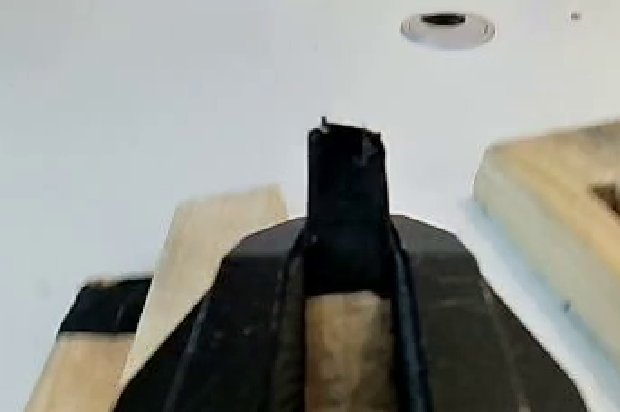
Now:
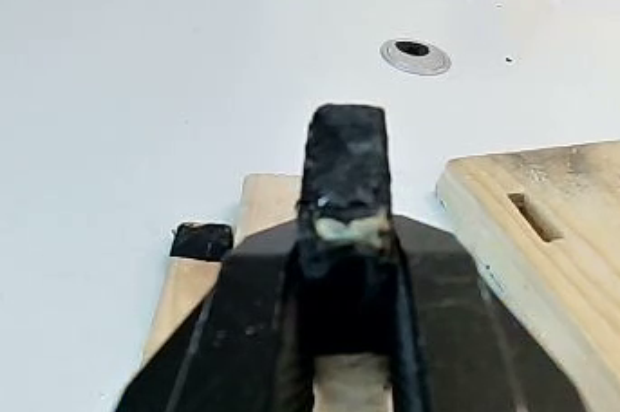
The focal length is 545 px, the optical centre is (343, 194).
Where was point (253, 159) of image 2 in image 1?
[217, 179]
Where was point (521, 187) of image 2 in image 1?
[609, 174]
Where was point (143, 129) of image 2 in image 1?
[80, 155]
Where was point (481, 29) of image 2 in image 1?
out of view
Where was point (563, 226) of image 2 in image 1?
out of view
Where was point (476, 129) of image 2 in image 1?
[536, 105]
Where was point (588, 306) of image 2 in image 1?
out of view
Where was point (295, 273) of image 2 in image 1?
on the gripper
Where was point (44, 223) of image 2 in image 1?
out of view
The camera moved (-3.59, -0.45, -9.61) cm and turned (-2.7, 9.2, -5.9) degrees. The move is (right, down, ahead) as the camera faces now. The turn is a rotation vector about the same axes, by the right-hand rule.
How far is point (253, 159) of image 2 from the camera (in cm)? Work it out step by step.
In image 1: (217, 179)
Lens distortion: small
With the camera's turn undone = (217, 179) rotated by (2.7, -9.2, 5.9) degrees = (124, 133)
Disparity in x = 124 − 253 = -129 px
Pixels from centre = 124 − 343 = -219 px
Depth = (focal length × move right − pixels from centre × move ahead) ÷ disparity = (545 × (-3.59) − (-219) × (-9.61)) ÷ (-129) = (-1956.55 − 2104.59) ÷ (-129) = -4061.14 ÷ (-129) = 31.5 cm
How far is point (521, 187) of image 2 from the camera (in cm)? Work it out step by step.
In image 1: (609, 174)
Lens distortion: small
With the camera's turn undone = (609, 174) rotated by (2.7, -9.2, 5.9) degrees = (510, 172)
Disparity in y = 172 − 187 = -15 px
Pixels from centre = 172 − 194 = -22 px
Depth = (focal length × move down − pixels from centre × move ahead) ÷ disparity = (545 × (-0.45) − (-22) × (-9.61)) ÷ (-15) = (-245.25 − 211.42) ÷ (-15) = -456.67 ÷ (-15) = 30.4 cm
